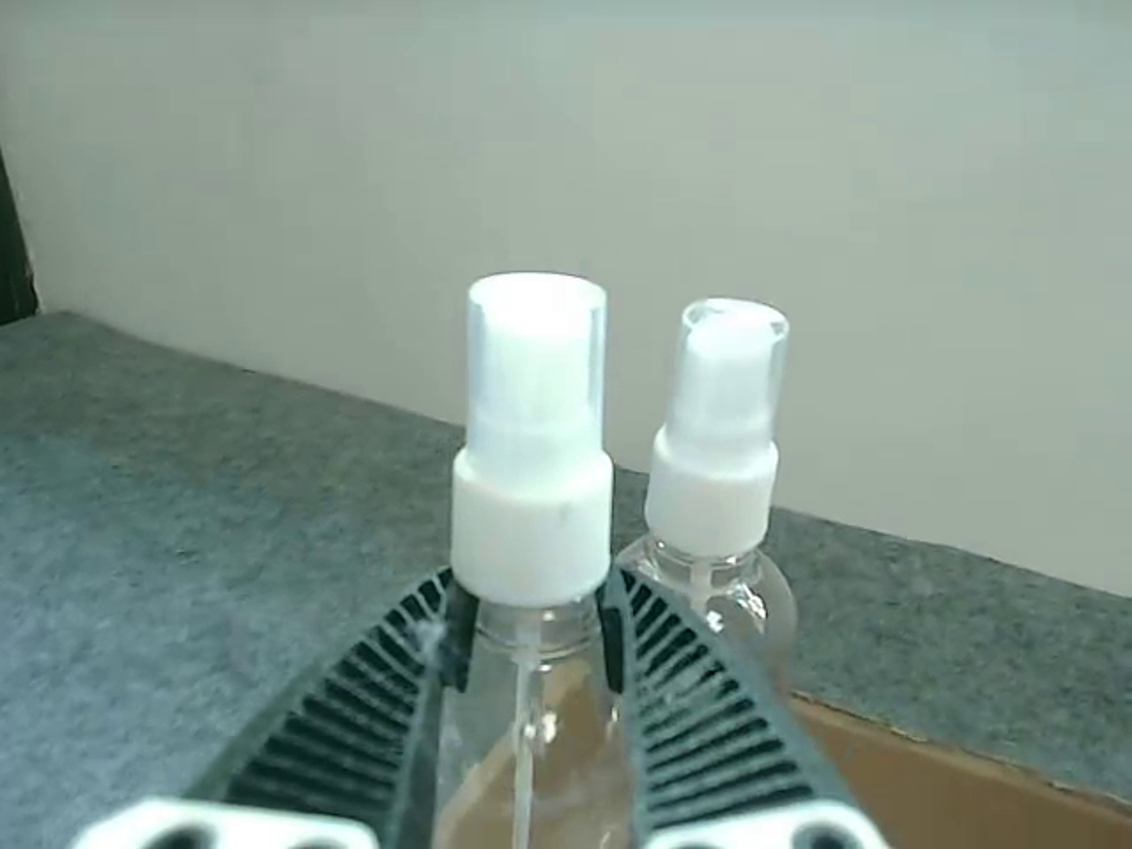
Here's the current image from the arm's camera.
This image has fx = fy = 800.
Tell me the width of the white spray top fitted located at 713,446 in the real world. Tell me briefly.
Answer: Around 1.8 cm, I'd say.
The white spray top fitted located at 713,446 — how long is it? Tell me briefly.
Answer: Estimated 4.5 cm.
